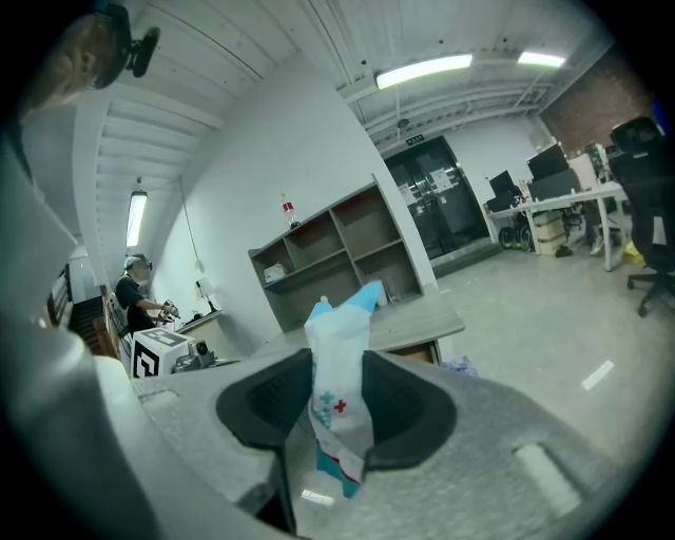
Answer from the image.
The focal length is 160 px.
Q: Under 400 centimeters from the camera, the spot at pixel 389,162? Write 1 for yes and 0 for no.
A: 1
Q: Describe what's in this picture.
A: A gripper holds a white and blue packet with a red cross on it, in an office-like room with a shelf unit, desks, an office chair and a person working at the left.
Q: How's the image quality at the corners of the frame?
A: Dark, with heavy fisheye vignetting
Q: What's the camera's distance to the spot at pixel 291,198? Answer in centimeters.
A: 92
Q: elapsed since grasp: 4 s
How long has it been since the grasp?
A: It has been 4 s since the grasp.
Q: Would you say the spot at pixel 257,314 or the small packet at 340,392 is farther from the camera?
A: spot at pixel 257,314
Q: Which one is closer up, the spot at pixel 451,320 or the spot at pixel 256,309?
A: spot at pixel 451,320
